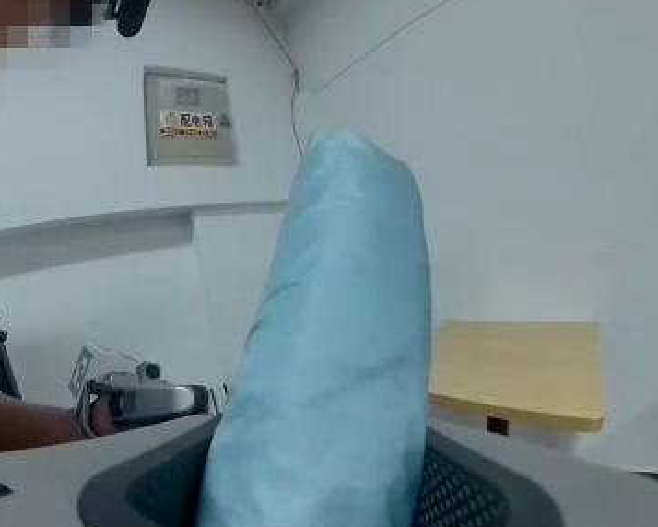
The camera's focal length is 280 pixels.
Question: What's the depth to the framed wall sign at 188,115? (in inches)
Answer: Approximately 48.7 in

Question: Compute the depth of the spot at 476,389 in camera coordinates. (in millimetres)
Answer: Approximately 597 mm

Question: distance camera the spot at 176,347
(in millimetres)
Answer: Approximately 1170 mm

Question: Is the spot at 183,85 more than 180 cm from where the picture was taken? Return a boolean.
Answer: False

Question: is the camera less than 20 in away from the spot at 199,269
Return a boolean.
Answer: False

